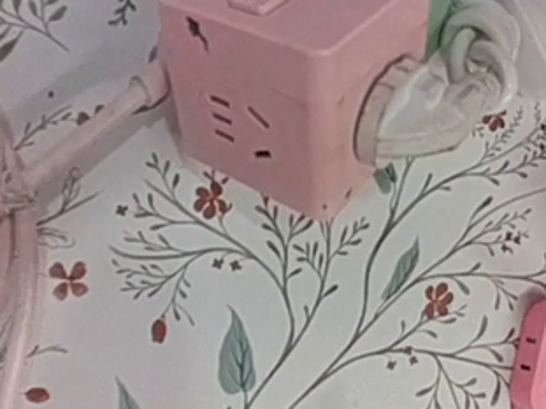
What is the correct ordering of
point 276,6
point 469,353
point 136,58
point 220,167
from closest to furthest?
point 276,6 → point 220,167 → point 136,58 → point 469,353

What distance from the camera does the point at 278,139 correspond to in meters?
0.159

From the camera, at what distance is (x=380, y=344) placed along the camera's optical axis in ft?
0.765

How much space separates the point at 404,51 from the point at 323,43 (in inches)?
1.51

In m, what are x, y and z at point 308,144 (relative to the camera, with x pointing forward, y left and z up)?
(0.153, -0.009, 0.015)

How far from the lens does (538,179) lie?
0.264m

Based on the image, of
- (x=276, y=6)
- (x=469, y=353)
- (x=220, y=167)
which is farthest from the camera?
(x=469, y=353)

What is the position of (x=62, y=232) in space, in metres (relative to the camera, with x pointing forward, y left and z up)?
(0.199, 0.073, -0.010)

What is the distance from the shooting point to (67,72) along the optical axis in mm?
202

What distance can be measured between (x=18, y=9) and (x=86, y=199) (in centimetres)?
7.3

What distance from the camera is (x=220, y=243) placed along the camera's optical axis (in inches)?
8.51

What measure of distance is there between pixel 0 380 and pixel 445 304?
0.175 meters

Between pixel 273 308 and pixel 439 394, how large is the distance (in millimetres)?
85

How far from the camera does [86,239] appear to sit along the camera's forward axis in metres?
0.201

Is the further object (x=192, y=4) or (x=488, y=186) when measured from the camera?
(x=488, y=186)

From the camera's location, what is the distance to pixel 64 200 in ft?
0.655

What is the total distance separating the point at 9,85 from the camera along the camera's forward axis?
19.5 cm

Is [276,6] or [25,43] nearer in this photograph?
[276,6]

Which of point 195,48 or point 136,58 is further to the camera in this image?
point 136,58

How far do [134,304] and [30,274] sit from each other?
4.1 centimetres

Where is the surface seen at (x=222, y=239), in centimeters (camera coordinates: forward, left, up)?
(21.6, 1.8, -1.3)

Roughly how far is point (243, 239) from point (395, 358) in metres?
0.080

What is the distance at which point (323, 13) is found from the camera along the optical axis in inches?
5.68
